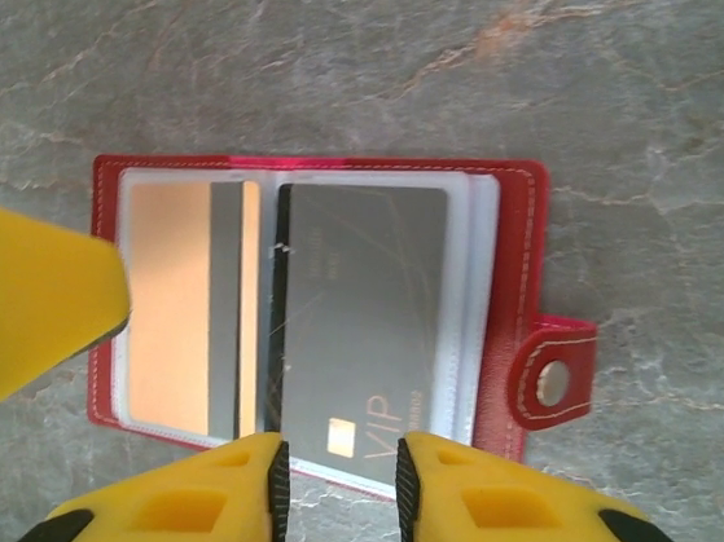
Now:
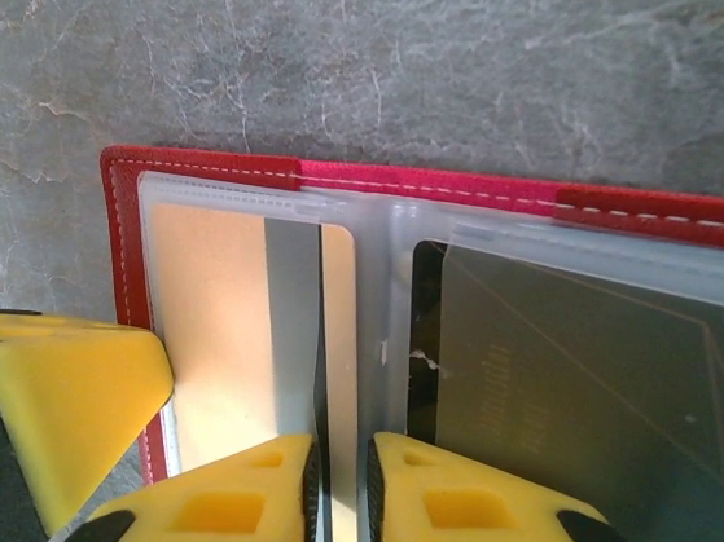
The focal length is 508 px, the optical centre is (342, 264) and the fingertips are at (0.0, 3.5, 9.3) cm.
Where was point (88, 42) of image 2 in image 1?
[93, 98]
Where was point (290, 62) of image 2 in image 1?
[226, 111]
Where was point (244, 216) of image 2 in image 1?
[194, 186]
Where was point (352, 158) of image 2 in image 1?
[256, 156]
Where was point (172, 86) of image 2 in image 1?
[151, 123]
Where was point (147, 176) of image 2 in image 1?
[128, 170]
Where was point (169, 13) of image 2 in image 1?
[155, 85]
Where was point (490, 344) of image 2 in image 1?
[312, 228]
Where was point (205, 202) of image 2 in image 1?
[169, 182]
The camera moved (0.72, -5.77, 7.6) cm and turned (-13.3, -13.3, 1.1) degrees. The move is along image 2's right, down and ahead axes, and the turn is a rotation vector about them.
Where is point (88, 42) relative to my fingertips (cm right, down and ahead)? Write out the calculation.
Match in image 1: (93, 98)
Lens distortion: small
Without the rotation = (93, 98) rotated by (13.3, 13.3, -1.1) degrees = (205, -21)
Parallax in x = 205 - 88 = 117 px
Pixels from centre = 205 - 342 = -137 px
Depth = (focal length * move right - pixels from centre * move ahead) / parallax = (508 * 0.72 - (-137) * 7.6) / 117 = (365.76 - (-1041.2)) / 117 = 1406.96 / 117 = 12.0 cm
Right of the camera = (x - centre x) * depth / focal length = (88 - 342) * 12.0 / 508 = -6.0 cm
Down from the camera = (y - centre y) * depth / focal length = (42 - 264) * 12.0 / 508 = -5.2 cm
Offset = (right, down, depth) - fingertips = (-6.0, -5.2, 12.0) - (0.0, 3.5, 9.3) = (-6.0, -8.7, 2.7) cm
Between the fingers? no
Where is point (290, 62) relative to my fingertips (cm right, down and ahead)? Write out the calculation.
Match in image 1: (226, 111)
Lens distortion: small
Without the rotation = (226, 111) rotated by (13.3, 13.3, -1.1) degrees = (336, -22)
Parallax in y = -22 - 62 = -84 px
Pixels from centre = -22 - 264 = -286 px
Depth = (focal length * move down - pixels from centre * move ahead) / parallax = (508 * (-5.77) - (-286) * 7.6) / (-84) = (-2931.16 - (-2173.6)) / (-84) = -757.56 / (-84) = 9.0 cm
Right of the camera = (x - centre x) * depth / focal length = (290 - 342) * 9.0 / 508 = -0.9 cm
Down from the camera = (y - centre y) * depth / focal length = (62 - 264) * 9.0 / 508 = -3.6 cm
Offset = (right, down, depth) - fingertips = (-0.9, -3.6, 9.0) - (0.0, 3.5, 9.3) = (-0.9, -7.1, -0.3) cm
Between the fingers? no
